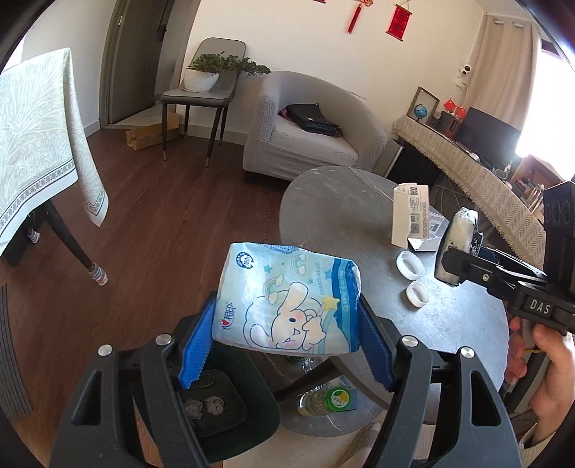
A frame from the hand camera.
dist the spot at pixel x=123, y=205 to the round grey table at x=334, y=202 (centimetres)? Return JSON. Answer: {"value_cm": 100.1}
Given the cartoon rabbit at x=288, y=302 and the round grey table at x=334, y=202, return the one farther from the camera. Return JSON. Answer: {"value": "round grey table"}
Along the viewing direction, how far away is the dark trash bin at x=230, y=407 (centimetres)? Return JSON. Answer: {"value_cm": 44.8}
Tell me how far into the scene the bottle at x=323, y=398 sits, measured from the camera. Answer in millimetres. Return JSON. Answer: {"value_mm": 311}
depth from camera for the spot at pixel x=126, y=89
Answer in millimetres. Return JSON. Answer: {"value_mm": 1378}
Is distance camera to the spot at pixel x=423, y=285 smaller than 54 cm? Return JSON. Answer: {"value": true}
